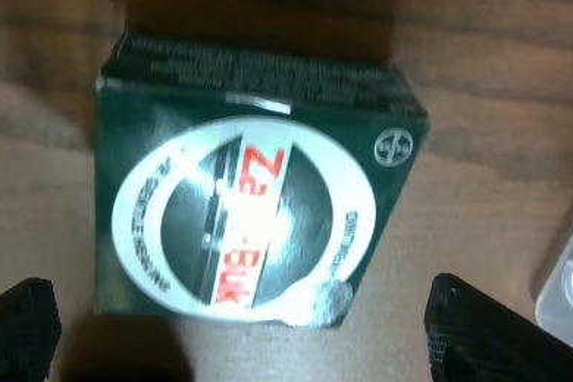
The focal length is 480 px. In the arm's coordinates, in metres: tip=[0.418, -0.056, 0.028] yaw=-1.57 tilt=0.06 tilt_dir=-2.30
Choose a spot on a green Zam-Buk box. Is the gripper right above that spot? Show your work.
Green Zam-Buk box: pixel (257, 144)
Spot straight below the gripper: (224, 265)
Error right in the picture ≈ 0.006 m
Error up in the picture ≈ 0.030 m
Picture right, in the arm's axes = (cos(yaw), sin(yaw)) = (cos(-1.57), sin(-1.57)) = (0.001, -1.000)
Picture up, in the arm's axes = (-sin(yaw), cos(yaw)) = (1.000, 0.001)
Move = error right * picture right + error up * picture up = 0.006 * (0.001, -1.000) + 0.030 * (1.000, 0.001) = (0.030, -0.006) m
New position = tip + move = (0.418, -0.056) + (0.030, -0.006) = (0.448, -0.062) m
Distance to move = sqrt(0.030^2 + (-0.006)^2) = 0.031 m
Lined up (within 0.02 m)? 0.031 >= 0.02, so no
